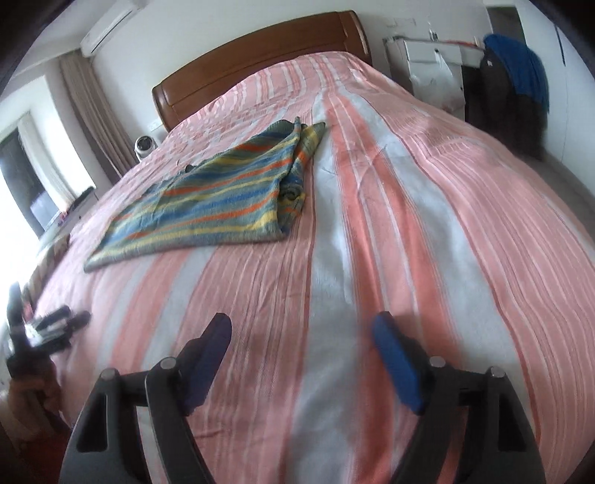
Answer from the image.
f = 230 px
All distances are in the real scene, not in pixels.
Distance between the spot at pixel (193, 148) and the spot at pixel (465, 142) please
Approx. 72.8 cm.
Distance between the spot at pixel (343, 343) and the spot at pixel (131, 244) please
Approx. 28.5 cm.
Distance between the spot at pixel (185, 137) and the spot at pixel (249, 197) please
Approx. 114.6 cm.
How far is the spot at pixel (249, 197) from where the picture was taken?
Approx. 22.3 cm.
Depth comparison between the spot at pixel (193, 148) and the spot at pixel (465, 142): which is farther?
The spot at pixel (193, 148).
Say the depth of the spot at pixel (131, 244).
Approx. 23.9 cm.
How far does the spot at pixel (343, 343) lie from the point of view of this shot?
Approx. 10.3 cm.
Next: the spot at pixel (199, 415) or the spot at pixel (185, 137), which is closer to the camera?
The spot at pixel (199, 415).
